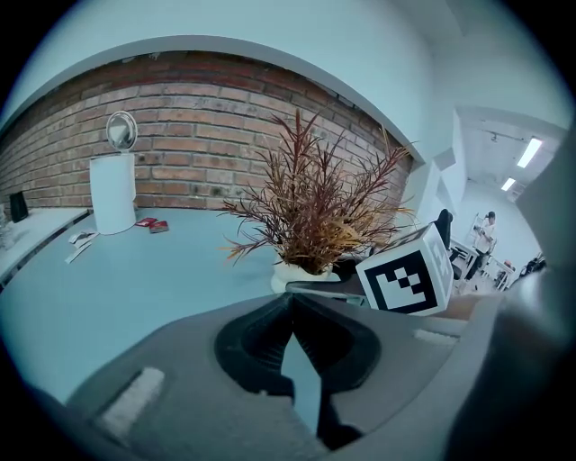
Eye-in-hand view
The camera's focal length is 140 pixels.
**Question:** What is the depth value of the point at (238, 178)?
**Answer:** Approximately 53.4 centimetres

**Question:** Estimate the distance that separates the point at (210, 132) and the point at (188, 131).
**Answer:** Approximately 8.7 centimetres

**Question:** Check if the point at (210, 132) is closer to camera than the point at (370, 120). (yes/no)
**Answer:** Yes

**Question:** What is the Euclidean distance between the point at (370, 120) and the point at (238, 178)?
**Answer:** Approximately 85.2 centimetres

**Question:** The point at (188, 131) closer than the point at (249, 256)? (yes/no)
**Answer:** No

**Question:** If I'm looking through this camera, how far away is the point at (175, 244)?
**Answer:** Approximately 28.2 centimetres

